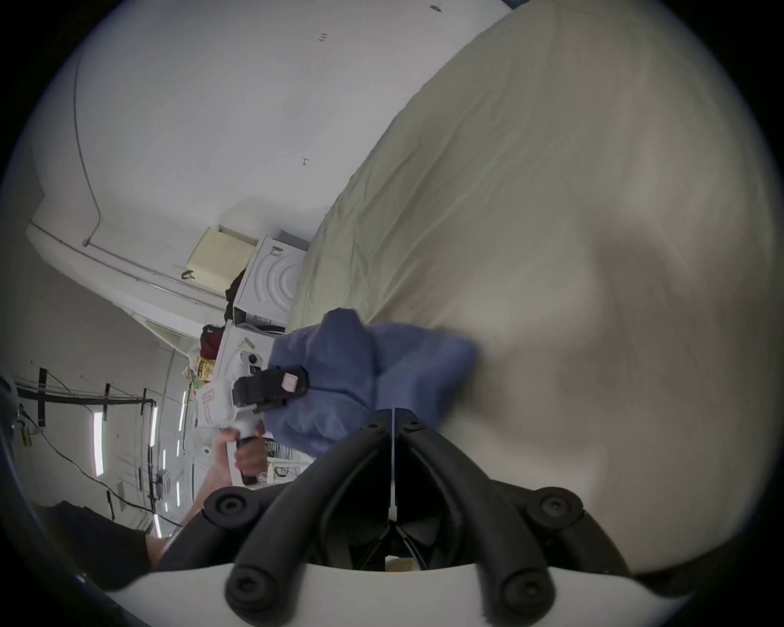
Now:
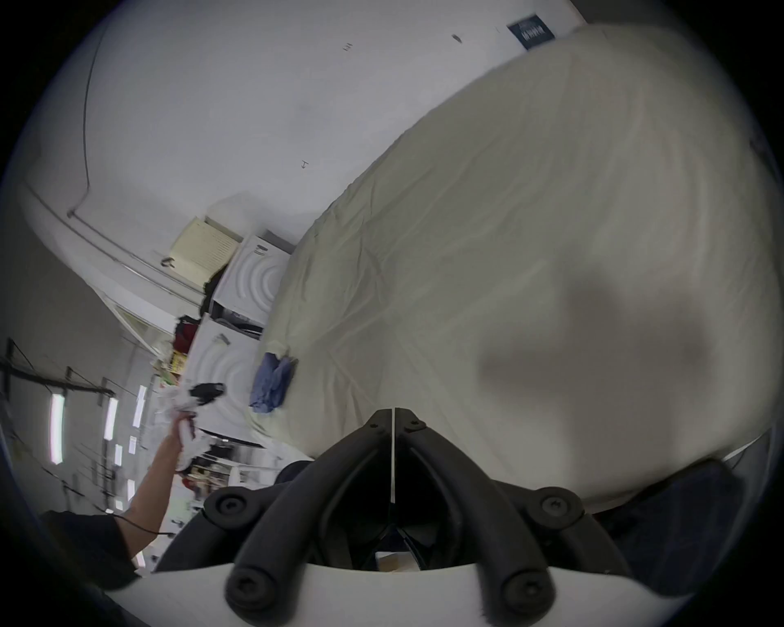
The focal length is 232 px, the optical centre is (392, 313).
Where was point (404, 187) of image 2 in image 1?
[392, 173]
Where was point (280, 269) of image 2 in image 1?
[297, 267]
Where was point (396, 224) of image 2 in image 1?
[382, 215]
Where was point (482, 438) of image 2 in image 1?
hidden
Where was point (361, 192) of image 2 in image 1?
[360, 181]
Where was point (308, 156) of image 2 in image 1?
[307, 153]
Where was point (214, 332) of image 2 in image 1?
[238, 337]
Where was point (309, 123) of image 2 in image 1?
[301, 120]
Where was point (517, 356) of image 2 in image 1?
[495, 389]
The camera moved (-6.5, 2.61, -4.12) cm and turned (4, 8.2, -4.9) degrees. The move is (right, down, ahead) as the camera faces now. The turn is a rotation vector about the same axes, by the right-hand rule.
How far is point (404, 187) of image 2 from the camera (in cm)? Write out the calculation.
In image 1: (392, 173)
Lens distortion: too large to triangulate
Depth ≈ 47.6 cm
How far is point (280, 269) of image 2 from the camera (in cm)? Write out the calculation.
In image 1: (297, 267)
Lens distortion: too large to triangulate
Depth ≈ 141.0 cm
